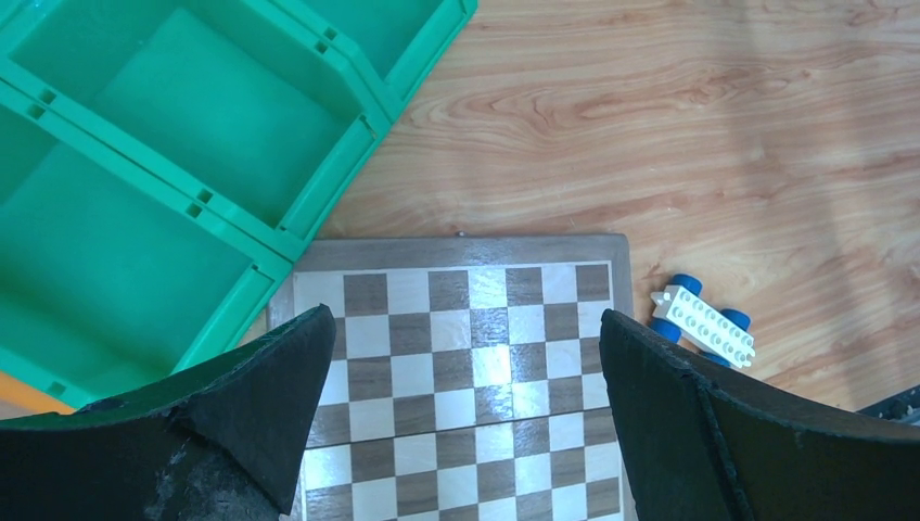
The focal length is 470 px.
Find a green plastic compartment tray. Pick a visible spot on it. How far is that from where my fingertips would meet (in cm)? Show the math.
Where the fingertips would meet: at (463, 319), depth ≈ 14.9 cm
Green plastic compartment tray: at (139, 282), depth ≈ 31.5 cm
Forward = object depth - fingertip depth = 31.5 - 14.9 = 16.6 cm
Right of the fingertips ≈ -22.2 cm
Down from the fingertips ≈ -0.5 cm
Total distance = √(forward² + right² + down²) = √(16.6² + (-22.2)² + (-0.5)²) = 27.7 cm
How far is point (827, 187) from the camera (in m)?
0.504
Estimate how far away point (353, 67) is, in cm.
29.0
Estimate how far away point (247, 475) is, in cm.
9.3
